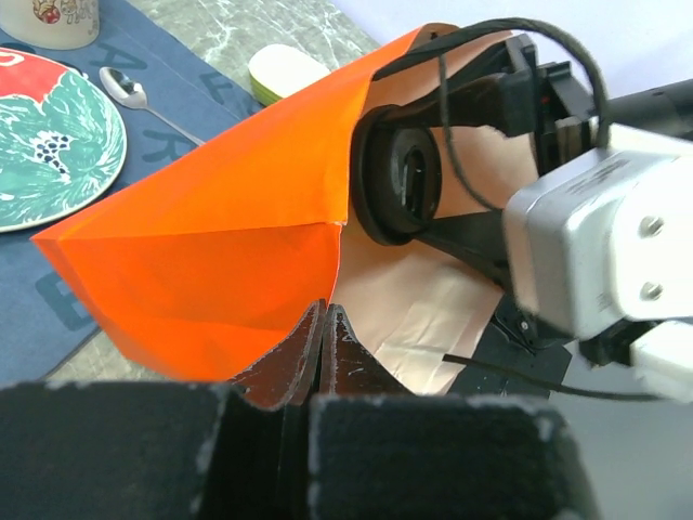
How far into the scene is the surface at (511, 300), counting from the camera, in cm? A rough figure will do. 52 cm
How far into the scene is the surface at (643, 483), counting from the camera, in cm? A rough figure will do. 46 cm
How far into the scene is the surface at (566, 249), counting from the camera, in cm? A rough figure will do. 10 cm
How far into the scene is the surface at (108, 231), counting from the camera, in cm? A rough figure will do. 20 cm
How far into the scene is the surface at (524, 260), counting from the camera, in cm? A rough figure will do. 12 cm
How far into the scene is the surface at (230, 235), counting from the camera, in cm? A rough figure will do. 17 cm
